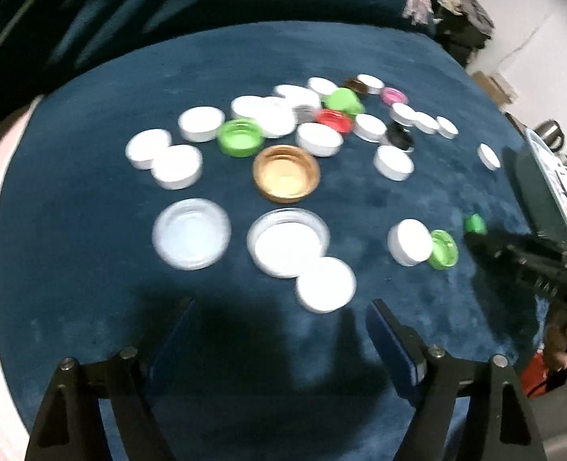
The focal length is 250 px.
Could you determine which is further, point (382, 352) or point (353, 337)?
point (353, 337)

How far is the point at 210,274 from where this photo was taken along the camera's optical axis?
0.420 feet

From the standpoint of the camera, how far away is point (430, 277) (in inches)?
5.96

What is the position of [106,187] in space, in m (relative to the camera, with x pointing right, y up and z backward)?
(-0.123, 0.031, -0.137)

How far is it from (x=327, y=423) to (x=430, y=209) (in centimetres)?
17.5

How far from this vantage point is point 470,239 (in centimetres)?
17.1

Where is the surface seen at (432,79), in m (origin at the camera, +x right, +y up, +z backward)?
(0.280, 0.287, -0.336)

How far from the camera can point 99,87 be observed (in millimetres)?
185

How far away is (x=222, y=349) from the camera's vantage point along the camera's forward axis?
11.3 centimetres

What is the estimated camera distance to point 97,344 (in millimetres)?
97

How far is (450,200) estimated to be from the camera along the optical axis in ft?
0.624

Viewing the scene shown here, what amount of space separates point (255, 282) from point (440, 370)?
0.328 feet

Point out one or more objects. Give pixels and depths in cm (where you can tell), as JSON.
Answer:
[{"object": "larger clear lid", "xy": [288, 242]}, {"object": "gold lid", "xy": [286, 173], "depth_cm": 15.8}, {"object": "white lid", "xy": [326, 284], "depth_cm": 12.7}]

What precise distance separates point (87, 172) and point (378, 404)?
25.3 centimetres

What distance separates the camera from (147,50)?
227mm

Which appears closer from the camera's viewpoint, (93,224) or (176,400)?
(176,400)

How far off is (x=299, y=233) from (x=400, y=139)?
13.4 centimetres
